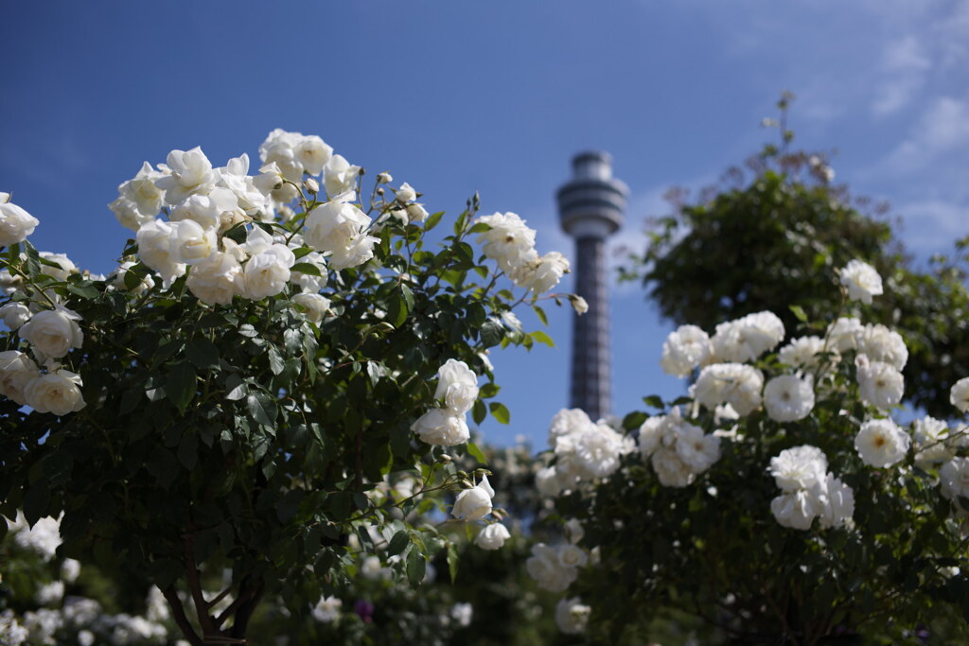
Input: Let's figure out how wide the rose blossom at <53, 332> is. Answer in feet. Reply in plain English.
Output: 0.2 feet or so.
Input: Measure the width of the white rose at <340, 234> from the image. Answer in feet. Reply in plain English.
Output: Around 0.3 feet, I'd say.
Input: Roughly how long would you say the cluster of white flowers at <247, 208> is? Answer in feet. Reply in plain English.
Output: It comes to about 0.9 feet.
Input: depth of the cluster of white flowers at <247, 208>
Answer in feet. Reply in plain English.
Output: Roughly 4.7 feet.
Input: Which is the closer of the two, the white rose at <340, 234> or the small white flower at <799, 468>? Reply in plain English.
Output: It's the white rose.
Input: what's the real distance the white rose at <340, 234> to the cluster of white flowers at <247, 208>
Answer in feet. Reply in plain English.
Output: The distance is about 0.4 feet.
